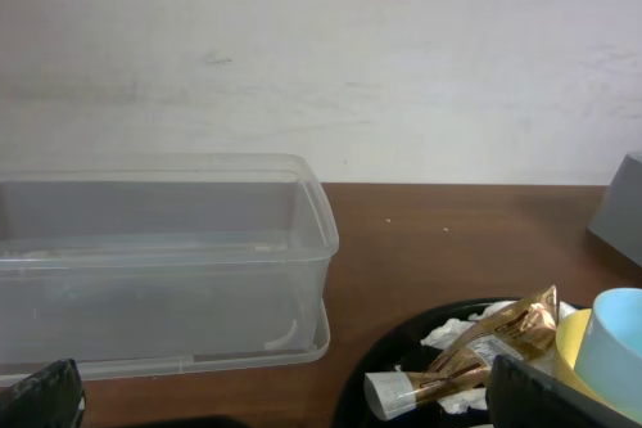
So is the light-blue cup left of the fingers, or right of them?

right

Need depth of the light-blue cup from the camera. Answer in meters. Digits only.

0.221

